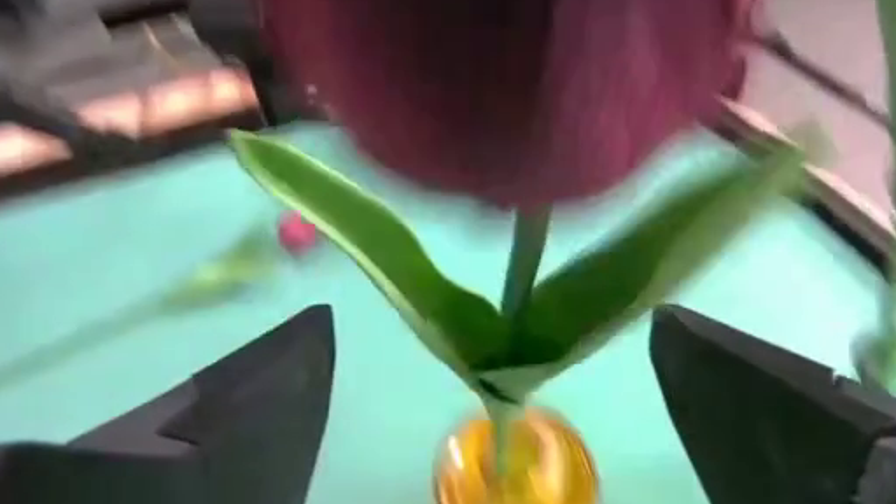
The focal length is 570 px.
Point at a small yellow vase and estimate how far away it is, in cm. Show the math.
Position in the image: (515, 480)
Endpoints: (434, 476), (595, 476)
Apparent size = 595 - 434 = 161 px
True size ≈ 7.1 cm
Distance from the camera = focal length × true size / apparent size = 570 × 7.1 / 161 = 25.1 cm
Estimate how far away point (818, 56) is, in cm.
204.7
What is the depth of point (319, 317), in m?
0.095
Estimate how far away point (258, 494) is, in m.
0.071
